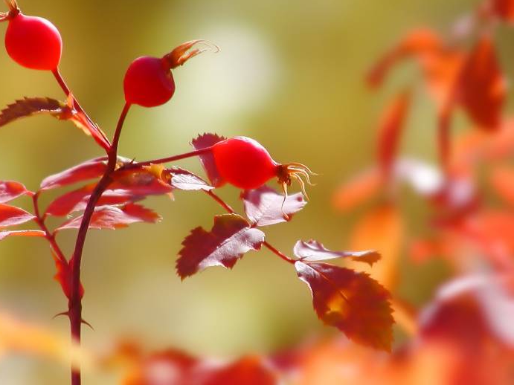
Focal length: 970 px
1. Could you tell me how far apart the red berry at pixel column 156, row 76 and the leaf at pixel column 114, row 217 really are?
Approximately 3.7 cm.
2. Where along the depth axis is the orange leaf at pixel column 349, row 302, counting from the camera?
Approximately 21.4 cm.
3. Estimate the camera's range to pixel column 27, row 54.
Approximately 21.5 cm.
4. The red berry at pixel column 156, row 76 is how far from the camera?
Approximately 21.0 cm.
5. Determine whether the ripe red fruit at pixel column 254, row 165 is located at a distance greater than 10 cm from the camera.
Yep.
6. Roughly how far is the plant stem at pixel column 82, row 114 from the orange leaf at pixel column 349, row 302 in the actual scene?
Approximately 7.1 cm.
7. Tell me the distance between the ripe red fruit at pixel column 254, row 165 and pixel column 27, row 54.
Approximately 5.6 cm.
